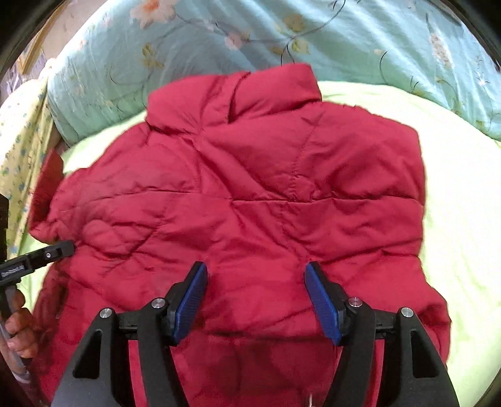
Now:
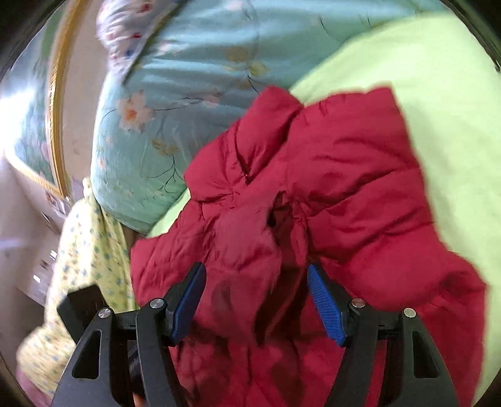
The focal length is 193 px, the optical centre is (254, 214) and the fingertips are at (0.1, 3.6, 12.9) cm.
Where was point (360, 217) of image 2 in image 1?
[369, 225]
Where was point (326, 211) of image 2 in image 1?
[332, 201]
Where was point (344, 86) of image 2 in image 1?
[368, 109]
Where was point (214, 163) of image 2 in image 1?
[196, 96]
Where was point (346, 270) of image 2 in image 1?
[332, 270]
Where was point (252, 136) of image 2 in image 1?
[260, 92]
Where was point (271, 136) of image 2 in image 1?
[280, 103]
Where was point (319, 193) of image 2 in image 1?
[336, 181]
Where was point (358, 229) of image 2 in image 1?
[360, 235]
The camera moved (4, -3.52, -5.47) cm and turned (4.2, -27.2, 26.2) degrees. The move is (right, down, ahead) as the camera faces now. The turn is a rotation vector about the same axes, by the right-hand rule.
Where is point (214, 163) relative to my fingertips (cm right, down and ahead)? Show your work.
In image 1: (196, 96)
Lens distortion: too large to triangulate
Estimated depth ≈ 32.0 cm
Right of the camera ≈ -6.7 cm
Down from the camera ≈ -8.8 cm
From the fingertips = (right, down, depth) - fingertips = (-6.7, -8.8, 32.0) - (0.1, 3.6, 12.9) = (-6.8, -12.4, 19.1) cm
Between the fingers? no
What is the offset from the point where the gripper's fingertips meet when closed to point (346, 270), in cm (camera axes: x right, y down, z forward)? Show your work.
In image 1: (332, 270)
Lens distortion: significant, but it mostly cancels in the depth
With the camera's turn undone = (332, 270) rotated by (-4.2, 27.2, -26.2) degrees = (513, 227)
Disparity in x = 513 - 346 = 167 px
Pixels from centre = 513 - 254 = 259 px
Depth = (focal length * move right - pixels from centre * move ahead) / disparity = (193 * 4 - 259 * (-5.47)) / 167 = (772 - (-1416.73)) / 167 = 2188.73 / 167 = 13.1 cm
Right of the camera ≈ 7.1 cm
Down from the camera ≈ 4.3 cm
From the fingertips = (right, down, depth) - fingertips = (7.1, 4.3, 13.1) - (0.1, 3.6, 12.9) = (7.0, 0.7, 0.2) cm
Between the fingers? no
